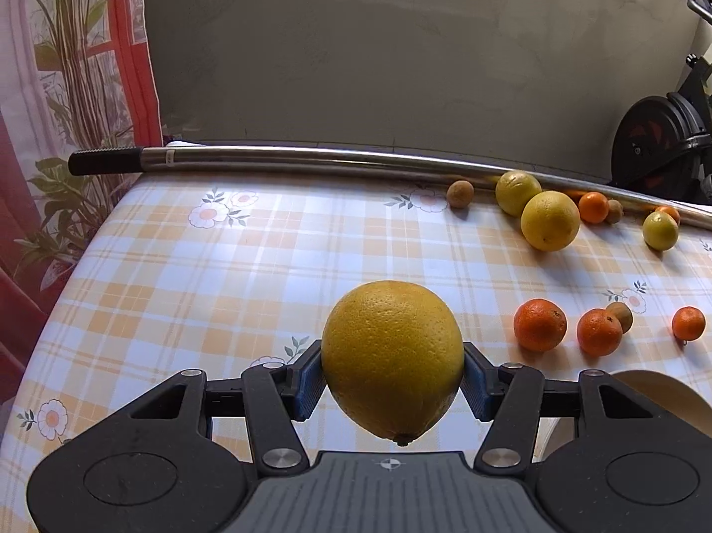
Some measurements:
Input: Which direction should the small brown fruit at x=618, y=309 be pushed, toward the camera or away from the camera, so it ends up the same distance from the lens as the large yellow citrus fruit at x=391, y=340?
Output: Toward the camera
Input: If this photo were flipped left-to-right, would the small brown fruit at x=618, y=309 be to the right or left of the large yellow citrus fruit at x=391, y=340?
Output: Left
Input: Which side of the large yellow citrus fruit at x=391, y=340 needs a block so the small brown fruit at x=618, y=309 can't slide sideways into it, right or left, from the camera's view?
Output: Right
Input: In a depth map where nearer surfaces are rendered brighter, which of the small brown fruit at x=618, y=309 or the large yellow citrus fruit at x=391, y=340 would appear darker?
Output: The small brown fruit
